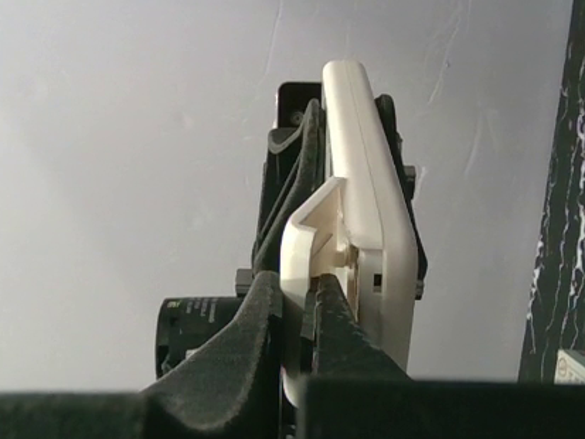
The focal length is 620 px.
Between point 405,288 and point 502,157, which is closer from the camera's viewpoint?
point 405,288

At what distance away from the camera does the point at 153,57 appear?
2.224 ft

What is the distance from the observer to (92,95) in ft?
2.242

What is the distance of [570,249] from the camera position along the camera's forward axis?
0.612m

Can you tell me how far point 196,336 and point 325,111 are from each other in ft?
0.540

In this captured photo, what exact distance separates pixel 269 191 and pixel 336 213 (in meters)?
0.143

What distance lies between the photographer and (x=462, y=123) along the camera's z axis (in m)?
0.691

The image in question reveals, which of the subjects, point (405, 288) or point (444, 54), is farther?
point (444, 54)

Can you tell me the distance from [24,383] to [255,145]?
1.261 feet

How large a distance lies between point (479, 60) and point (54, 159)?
0.487 metres

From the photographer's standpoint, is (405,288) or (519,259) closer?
(405,288)

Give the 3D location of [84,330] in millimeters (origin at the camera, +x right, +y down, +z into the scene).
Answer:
(-238, 128, 722)

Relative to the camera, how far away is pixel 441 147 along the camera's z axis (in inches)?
27.35

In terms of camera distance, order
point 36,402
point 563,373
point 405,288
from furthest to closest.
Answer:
point 563,373 → point 405,288 → point 36,402

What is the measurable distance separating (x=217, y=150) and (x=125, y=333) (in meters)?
0.237

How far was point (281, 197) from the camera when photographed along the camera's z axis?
0.870 feet

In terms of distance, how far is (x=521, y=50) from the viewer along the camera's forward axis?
0.679 m

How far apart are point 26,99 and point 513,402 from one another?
73.0cm

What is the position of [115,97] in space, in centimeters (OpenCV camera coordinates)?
(-19.2, -13.4, 68.4)

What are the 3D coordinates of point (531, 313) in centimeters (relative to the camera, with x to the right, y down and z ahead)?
(27.6, 10.8, 69.0)

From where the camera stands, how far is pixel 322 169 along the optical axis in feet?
0.701

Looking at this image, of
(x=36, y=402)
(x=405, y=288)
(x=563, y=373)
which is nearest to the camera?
(x=36, y=402)

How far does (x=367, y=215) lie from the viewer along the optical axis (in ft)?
0.460
